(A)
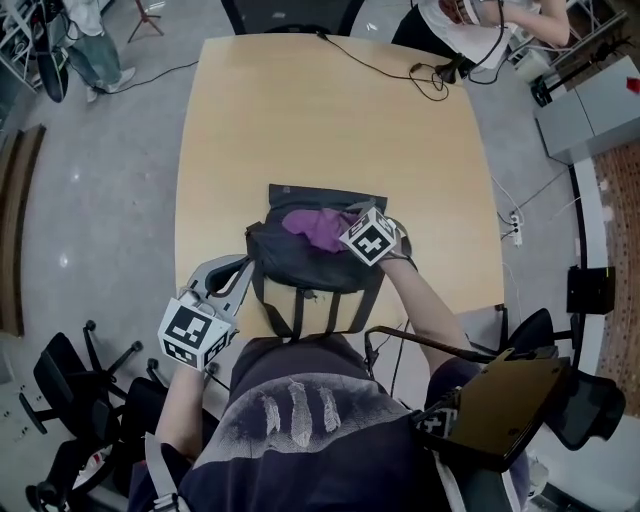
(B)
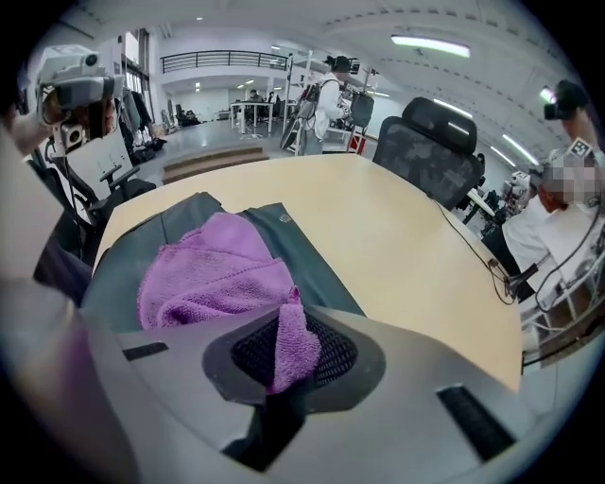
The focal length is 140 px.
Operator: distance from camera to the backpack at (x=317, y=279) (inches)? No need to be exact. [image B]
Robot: The backpack at (x=317, y=279) sits about 7 in away.
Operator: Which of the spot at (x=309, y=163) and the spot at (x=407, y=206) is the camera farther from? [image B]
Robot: The spot at (x=309, y=163) is the more distant one.
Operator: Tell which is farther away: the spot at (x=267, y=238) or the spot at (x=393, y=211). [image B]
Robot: The spot at (x=393, y=211), by depth.
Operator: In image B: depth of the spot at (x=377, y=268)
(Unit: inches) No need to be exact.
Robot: About 8 in.
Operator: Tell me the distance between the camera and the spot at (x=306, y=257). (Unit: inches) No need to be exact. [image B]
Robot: Roughly 7 in.
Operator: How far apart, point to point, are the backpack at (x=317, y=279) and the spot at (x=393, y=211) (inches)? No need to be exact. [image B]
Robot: I get 12 in.
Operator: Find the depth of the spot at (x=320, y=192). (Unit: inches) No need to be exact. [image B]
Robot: Somewhere near 13 in.
